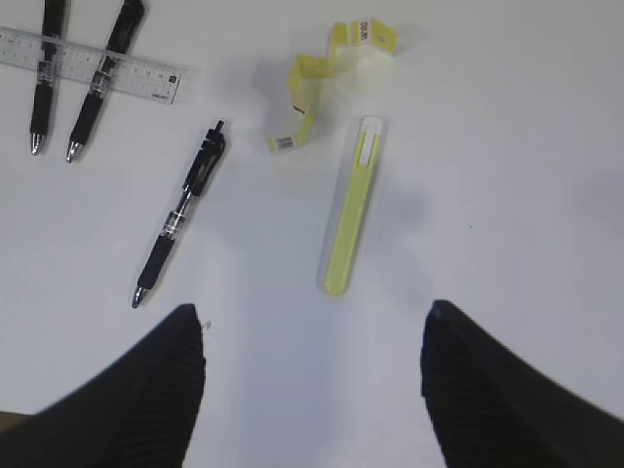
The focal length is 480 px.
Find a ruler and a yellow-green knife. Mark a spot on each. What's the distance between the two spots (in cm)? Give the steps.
Ruler: at (143, 78), depth ~ 36.1 cm
Yellow-green knife: at (369, 138), depth ~ 33.2 cm
Difference across the image ~ 17.3 cm
Depth difference = 36.1 - 33.2 = 2.9 cm
Total distance = sqrt(difference across the image**2 + depth difference**2) = sqrt(17.3**2 + 2.9**2) = 17.5 cm
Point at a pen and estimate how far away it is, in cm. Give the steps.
Pixel: (213, 148)
Opposite edges: (133, 307), (221, 132)
Size in the image = sqrt((221 - 133)**2 + (307 - 132)**2) = 196 px
Physical size ~ 13.9 cm
Depth = focal length * physical size / size in the image = 480 * 13.9 / 196 = 34.0 cm
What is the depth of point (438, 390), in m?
0.106
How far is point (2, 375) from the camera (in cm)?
34.9
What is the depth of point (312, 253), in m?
0.338
